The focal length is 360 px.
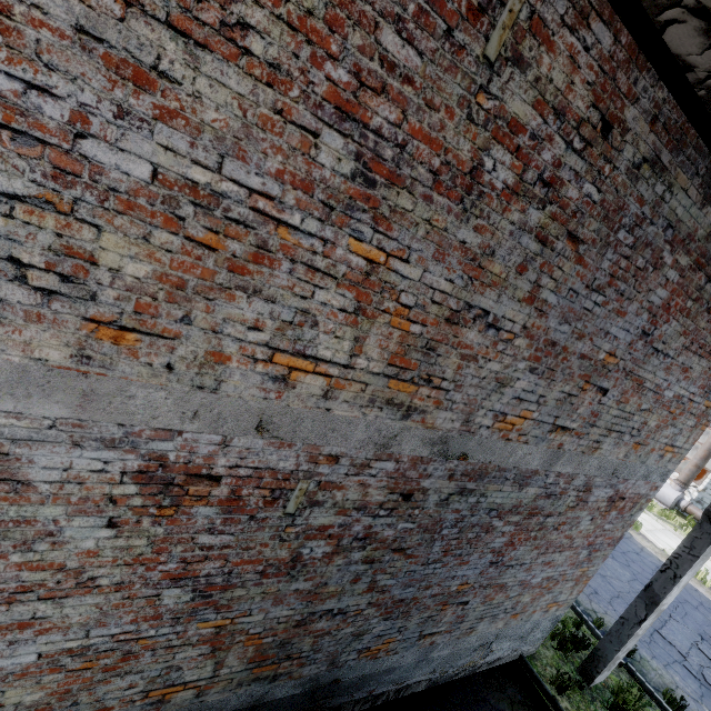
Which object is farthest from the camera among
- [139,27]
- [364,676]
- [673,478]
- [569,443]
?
[673,478]

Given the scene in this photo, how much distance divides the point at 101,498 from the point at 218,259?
174 cm

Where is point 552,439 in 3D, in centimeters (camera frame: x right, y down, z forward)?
(231, 98, 416)

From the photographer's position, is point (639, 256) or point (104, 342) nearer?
point (104, 342)

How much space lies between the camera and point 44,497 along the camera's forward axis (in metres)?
2.17

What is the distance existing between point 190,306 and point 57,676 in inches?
125

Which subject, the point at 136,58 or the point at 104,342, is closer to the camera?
the point at 136,58

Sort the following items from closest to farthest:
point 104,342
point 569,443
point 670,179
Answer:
point 104,342 → point 670,179 → point 569,443

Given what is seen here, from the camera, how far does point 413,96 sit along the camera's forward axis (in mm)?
2043

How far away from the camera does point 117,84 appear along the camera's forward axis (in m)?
1.56

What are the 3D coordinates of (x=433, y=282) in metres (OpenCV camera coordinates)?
(0.58, -0.54, 2.62)

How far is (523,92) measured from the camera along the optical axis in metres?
2.29

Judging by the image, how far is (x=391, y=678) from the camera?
5.14 meters

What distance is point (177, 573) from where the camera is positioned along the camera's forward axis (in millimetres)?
2811

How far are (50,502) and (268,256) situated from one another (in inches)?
79.8

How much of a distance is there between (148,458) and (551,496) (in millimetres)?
4802

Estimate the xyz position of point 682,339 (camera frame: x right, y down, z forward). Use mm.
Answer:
(4034, -199, 4383)

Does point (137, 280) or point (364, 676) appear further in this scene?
point (364, 676)

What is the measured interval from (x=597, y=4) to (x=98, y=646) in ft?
18.9

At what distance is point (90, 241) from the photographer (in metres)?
1.74

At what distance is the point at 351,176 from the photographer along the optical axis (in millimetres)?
2090

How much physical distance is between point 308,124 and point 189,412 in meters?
1.85

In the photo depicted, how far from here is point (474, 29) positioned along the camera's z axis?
2.02 metres
